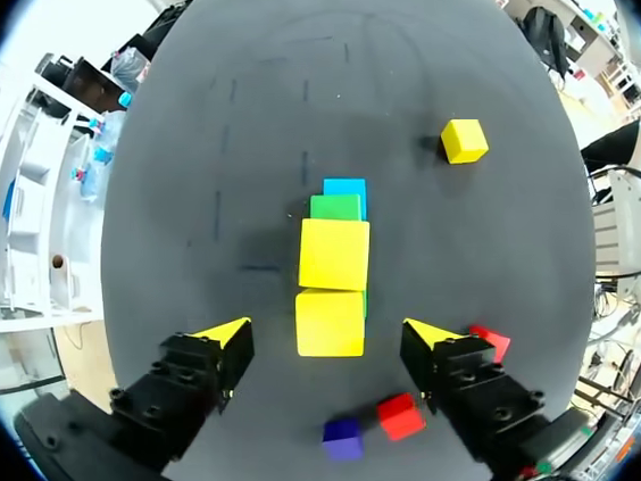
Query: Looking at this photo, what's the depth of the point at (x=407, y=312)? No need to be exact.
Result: It's 18 cm away.
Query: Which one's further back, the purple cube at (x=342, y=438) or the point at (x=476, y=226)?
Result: The point at (x=476, y=226) is the farther one.
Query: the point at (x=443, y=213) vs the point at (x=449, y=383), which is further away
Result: The point at (x=443, y=213) is further away.
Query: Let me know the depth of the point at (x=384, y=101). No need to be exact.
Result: I'd say 20 cm.
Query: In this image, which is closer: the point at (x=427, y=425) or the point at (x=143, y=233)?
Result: The point at (x=427, y=425) is the nearer one.
